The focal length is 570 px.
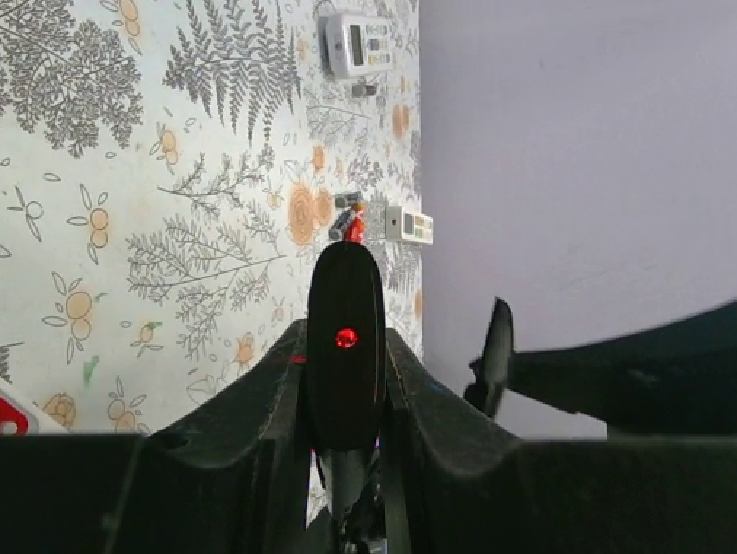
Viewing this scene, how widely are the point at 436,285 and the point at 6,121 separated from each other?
66.7cm

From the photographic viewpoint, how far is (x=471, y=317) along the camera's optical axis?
809 mm

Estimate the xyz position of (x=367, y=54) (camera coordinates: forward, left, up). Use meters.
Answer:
(0.486, 0.001, 0.190)

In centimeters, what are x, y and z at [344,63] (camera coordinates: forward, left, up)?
(44.4, 1.9, 16.7)

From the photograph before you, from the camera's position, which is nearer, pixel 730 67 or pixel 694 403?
pixel 694 403

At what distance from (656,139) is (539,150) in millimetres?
139

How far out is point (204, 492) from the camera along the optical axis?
4.3 cm

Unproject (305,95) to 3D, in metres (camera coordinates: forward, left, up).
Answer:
(0.420, 0.047, 0.134)

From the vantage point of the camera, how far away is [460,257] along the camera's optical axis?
31.65 inches

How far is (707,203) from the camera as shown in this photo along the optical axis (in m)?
0.702

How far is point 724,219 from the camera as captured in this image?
27.48 inches

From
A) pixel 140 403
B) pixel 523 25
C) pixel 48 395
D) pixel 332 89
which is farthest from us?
pixel 523 25

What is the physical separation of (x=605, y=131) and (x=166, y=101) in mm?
617

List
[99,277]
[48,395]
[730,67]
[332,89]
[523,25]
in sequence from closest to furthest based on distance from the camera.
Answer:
[48,395], [99,277], [332,89], [730,67], [523,25]

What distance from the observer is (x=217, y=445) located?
7.1 cm

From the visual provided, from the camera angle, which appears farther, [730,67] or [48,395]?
[730,67]

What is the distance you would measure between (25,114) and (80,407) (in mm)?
114

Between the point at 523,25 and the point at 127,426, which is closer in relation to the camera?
the point at 127,426

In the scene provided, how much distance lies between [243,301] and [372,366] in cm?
25.1

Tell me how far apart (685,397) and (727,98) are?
1.968 feet

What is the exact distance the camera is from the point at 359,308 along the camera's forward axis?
0.344 feet

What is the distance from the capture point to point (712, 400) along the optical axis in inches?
9.16

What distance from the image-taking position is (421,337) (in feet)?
2.549
